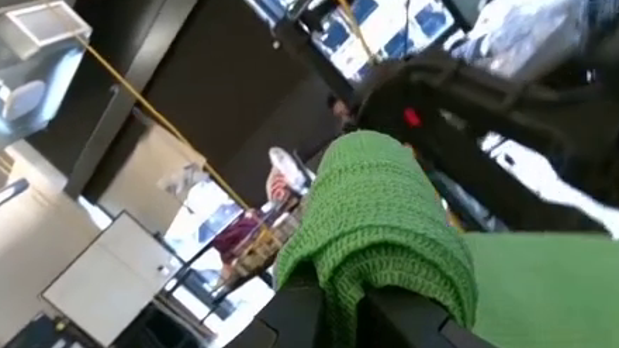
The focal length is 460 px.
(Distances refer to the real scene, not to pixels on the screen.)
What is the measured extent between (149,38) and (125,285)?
2.293 m

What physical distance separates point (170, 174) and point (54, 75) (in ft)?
4.083

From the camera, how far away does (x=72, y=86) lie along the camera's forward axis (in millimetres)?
4164

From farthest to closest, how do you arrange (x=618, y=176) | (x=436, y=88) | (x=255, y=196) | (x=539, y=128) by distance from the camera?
1. (x=255, y=196)
2. (x=436, y=88)
3. (x=539, y=128)
4. (x=618, y=176)

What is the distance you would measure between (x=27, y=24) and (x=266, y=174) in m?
2.052

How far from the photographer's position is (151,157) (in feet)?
13.749

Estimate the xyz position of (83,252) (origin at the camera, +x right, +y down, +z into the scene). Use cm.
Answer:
(-216.7, 75.5, 422.2)

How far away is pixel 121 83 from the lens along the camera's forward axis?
13.044 feet

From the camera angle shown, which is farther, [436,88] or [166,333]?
[166,333]

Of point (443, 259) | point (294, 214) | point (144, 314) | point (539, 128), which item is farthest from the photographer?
point (144, 314)

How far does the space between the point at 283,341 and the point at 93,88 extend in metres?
4.560

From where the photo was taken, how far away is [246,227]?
2669 millimetres

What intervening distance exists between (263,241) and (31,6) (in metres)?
2.549

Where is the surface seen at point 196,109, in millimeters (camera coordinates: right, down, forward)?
(-960, -541, 3844)

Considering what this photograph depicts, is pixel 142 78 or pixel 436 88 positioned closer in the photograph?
pixel 436 88

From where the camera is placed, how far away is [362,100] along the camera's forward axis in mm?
505

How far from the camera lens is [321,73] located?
103.8 cm

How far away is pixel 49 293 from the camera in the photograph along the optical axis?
390.4 centimetres

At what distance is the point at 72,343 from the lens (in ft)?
10.062

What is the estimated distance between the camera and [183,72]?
3.751 meters

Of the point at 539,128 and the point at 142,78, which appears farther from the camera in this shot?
the point at 142,78

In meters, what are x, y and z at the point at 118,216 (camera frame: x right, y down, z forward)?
(-1.966, 0.436, 4.581)

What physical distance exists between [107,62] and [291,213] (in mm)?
2531
